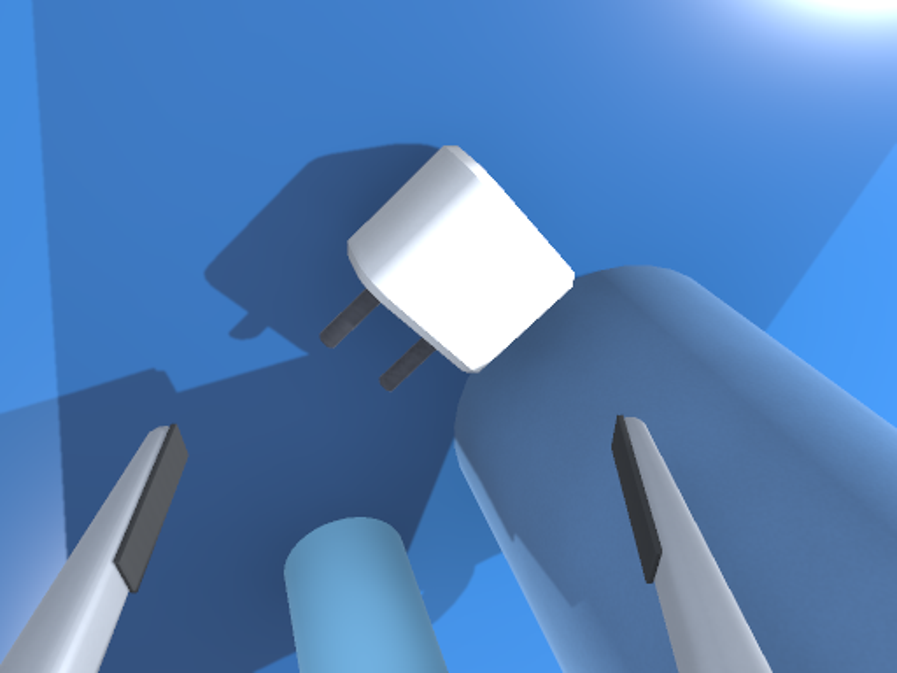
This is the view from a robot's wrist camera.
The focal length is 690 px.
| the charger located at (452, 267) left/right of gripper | right |
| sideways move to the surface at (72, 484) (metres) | 0.08 to the left |
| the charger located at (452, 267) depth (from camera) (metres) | 0.14 |
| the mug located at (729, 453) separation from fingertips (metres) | 0.06 |
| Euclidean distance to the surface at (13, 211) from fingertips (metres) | 0.08 |
